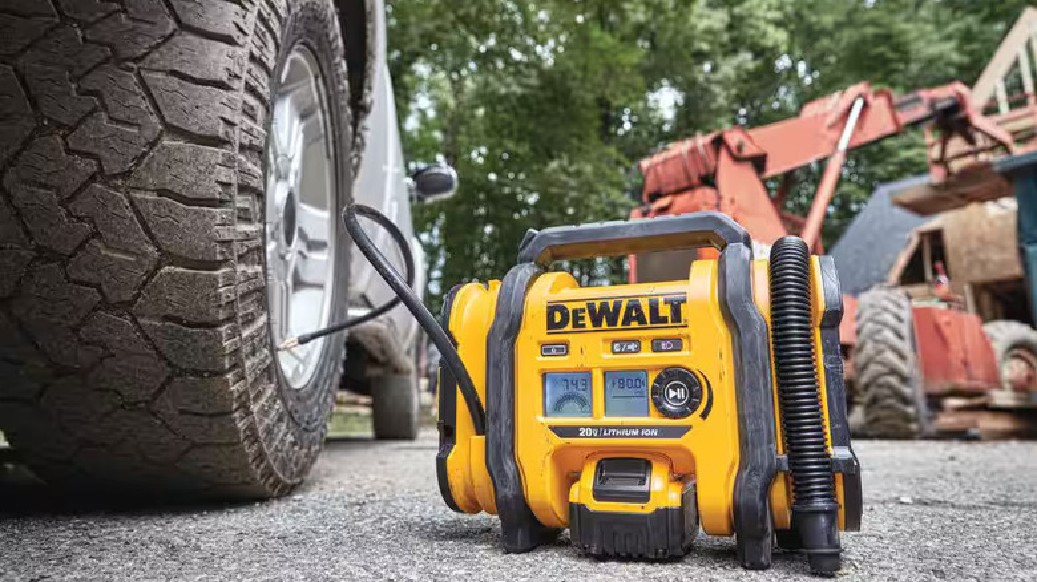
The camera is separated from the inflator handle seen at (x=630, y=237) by 94 cm.
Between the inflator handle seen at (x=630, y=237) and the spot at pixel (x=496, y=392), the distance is 17 cm.
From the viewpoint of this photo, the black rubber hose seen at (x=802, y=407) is 84 cm away.
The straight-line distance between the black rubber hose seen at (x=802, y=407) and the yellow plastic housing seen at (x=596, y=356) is 15 cm.
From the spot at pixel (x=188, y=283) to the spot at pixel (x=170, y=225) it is 5 cm.
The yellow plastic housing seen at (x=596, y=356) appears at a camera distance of 88 cm.
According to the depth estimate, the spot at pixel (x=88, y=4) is 89 cm from the camera.
